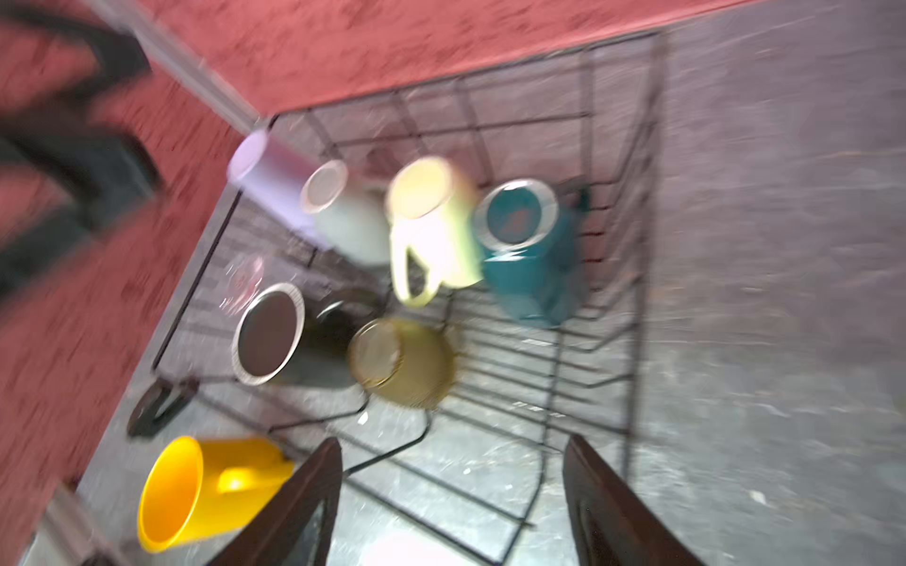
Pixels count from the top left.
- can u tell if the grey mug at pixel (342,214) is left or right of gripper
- Left
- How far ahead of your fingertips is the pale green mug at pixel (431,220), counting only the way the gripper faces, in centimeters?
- 17.0 cm
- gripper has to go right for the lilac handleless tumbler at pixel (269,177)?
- Nope
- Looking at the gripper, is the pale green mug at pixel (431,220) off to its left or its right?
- Left
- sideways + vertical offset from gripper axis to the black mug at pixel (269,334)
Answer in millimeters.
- 154 mm left, then 74 mm down
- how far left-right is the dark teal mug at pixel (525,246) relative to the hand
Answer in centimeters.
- 4.4 cm right
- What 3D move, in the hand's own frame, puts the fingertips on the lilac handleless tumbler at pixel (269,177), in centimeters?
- 18.9 cm left, then 2.7 cm up, then 27.7 cm forward
